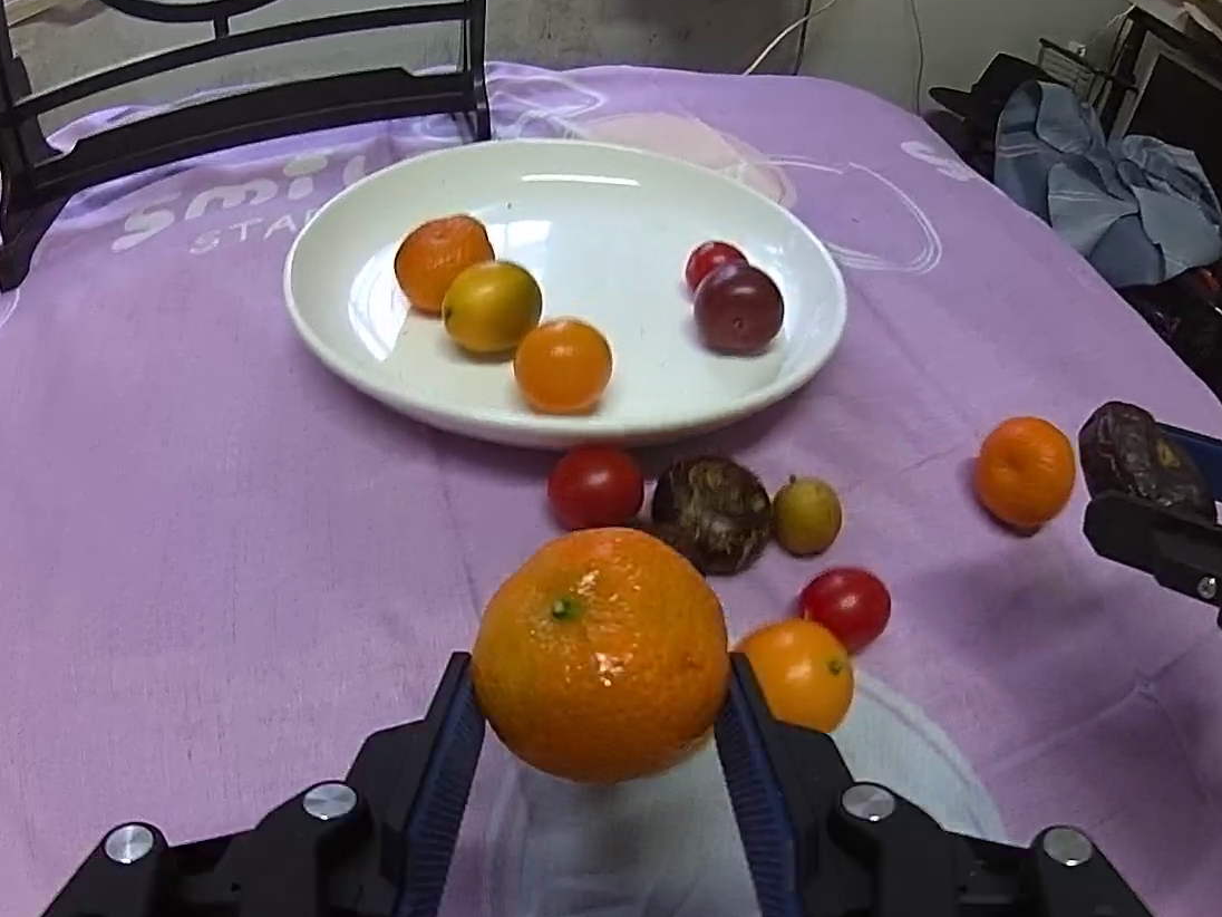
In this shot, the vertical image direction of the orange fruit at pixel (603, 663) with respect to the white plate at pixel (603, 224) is down.
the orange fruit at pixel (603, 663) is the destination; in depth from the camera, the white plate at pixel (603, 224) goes closer
